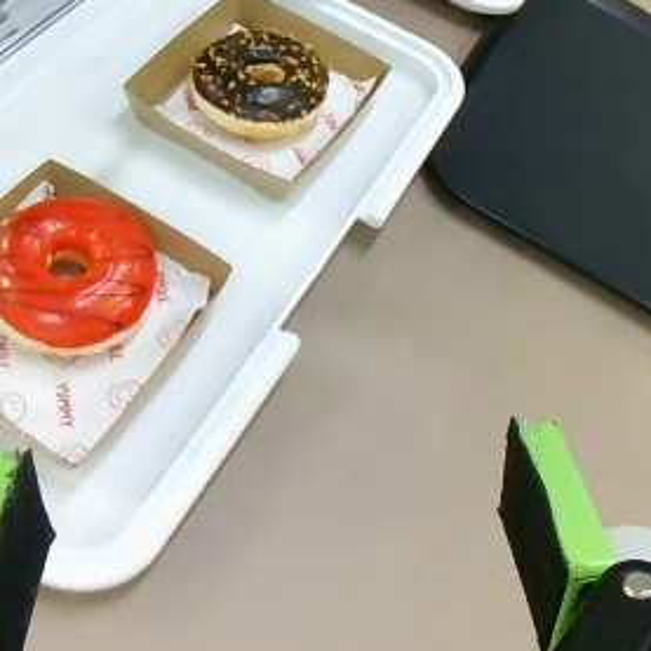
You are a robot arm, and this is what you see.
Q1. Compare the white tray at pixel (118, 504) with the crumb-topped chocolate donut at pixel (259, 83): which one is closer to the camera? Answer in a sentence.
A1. Looking at the white tray at pixel (118, 504) and the crumb-topped chocolate donut at pixel (259, 83), the camera sits closer to the white tray.

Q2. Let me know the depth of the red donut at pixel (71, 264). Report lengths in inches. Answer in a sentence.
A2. The red donut at pixel (71, 264) appears at a camera distance of 17.9in.

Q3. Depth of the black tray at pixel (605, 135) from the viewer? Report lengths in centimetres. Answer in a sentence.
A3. The black tray at pixel (605, 135) appears at a camera distance of 63.0cm.

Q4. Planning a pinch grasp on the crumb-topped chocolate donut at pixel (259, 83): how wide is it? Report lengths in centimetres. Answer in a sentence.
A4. The breadth of the crumb-topped chocolate donut at pixel (259, 83) is about 9.2cm.

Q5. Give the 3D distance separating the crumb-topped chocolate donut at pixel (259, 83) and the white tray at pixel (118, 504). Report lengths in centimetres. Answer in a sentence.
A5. A string stretched from the crumb-topped chocolate donut at pixel (259, 83) to the white tray at pixel (118, 504) would measure 29.2cm.

